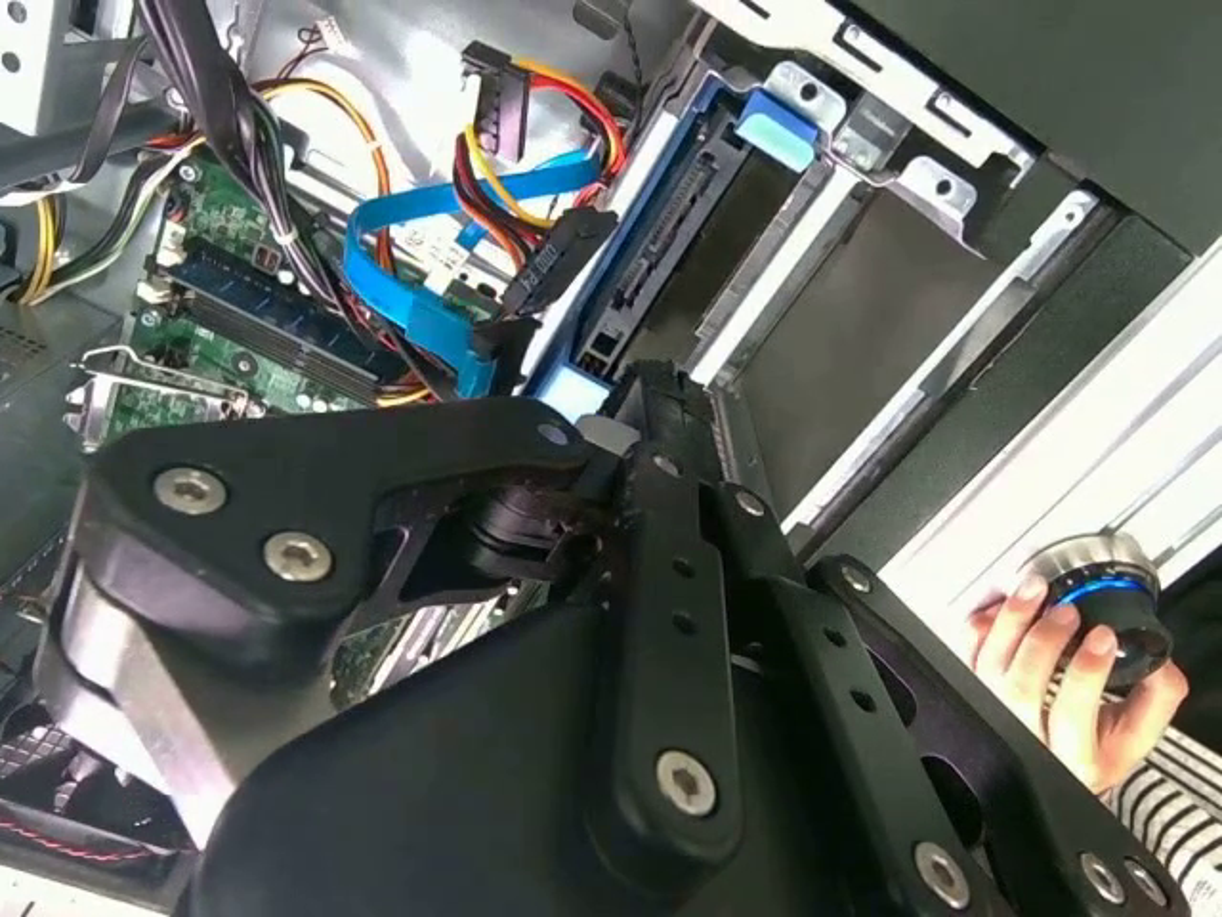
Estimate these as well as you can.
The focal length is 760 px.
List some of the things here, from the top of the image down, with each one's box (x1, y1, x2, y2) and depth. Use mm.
black power connector: [462, 42, 529, 162]; 169 mm
multicolored power cable: [454, 59, 626, 269]; 154 mm
green motherboard: [172, 157, 281, 273]; 309 mm
black power connector: [502, 206, 619, 315]; 134 mm
green motherboard: [105, 306, 363, 439]; 337 mm

